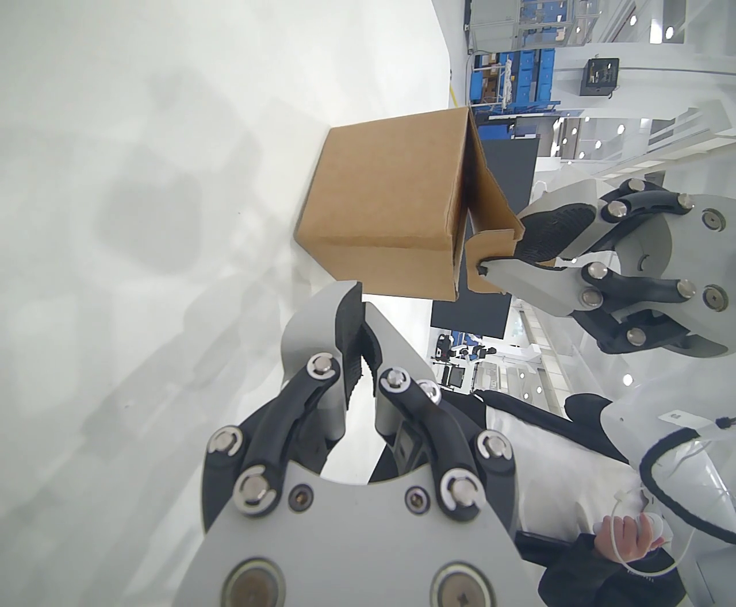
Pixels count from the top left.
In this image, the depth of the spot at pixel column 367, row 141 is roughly 157 millimetres.
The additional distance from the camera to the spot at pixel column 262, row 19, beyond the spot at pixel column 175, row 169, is 20 millimetres.
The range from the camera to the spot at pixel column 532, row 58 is 5378 millimetres.
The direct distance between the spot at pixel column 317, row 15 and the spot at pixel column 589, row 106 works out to 8812 millimetres.
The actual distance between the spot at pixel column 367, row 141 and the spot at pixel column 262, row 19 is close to 72 millimetres.
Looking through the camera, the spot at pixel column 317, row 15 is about 143 millimetres away.
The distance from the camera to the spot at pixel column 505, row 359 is 6315 millimetres.
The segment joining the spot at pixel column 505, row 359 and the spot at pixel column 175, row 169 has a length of 7235 millimetres.
